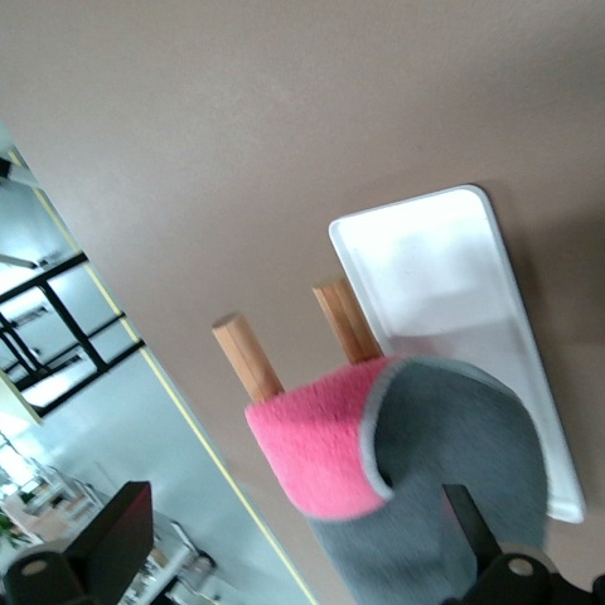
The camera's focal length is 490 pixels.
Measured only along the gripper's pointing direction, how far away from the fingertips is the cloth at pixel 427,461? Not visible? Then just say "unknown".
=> 4.6cm along the approach axis.
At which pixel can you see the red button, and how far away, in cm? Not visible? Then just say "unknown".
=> unknown
